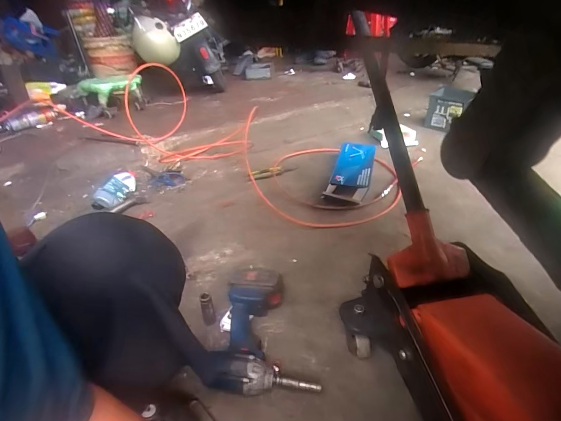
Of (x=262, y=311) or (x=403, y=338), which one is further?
(x=262, y=311)

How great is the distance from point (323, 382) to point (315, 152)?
948 mm

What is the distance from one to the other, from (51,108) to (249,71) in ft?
4.743

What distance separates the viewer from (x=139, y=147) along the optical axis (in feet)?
4.298

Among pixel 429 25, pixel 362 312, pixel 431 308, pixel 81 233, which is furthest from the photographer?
pixel 429 25

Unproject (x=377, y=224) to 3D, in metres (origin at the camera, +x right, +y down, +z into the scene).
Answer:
(0.280, 0.039, 0.930)

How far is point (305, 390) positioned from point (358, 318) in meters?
0.155

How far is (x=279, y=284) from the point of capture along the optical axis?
0.677 metres

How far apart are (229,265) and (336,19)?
1.893ft

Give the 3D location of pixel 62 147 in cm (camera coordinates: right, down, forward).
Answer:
(-99.2, -28.7, 146.6)

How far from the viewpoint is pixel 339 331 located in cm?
64.3

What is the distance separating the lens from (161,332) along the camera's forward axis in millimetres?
290

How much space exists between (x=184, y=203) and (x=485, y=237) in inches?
36.66

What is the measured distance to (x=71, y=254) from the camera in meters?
0.247

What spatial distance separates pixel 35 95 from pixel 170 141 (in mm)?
1174

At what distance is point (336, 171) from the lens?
3.472ft

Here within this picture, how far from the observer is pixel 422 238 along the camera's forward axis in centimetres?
55.7

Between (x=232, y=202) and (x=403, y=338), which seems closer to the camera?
(x=403, y=338)

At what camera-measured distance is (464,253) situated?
0.574 m

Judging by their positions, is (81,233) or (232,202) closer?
(81,233)

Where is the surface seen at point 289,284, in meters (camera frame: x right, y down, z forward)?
(0.022, 0.178, 0.774)

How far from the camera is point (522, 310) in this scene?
517mm

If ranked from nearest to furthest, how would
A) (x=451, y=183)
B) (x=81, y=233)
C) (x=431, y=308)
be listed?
(x=81, y=233) < (x=431, y=308) < (x=451, y=183)
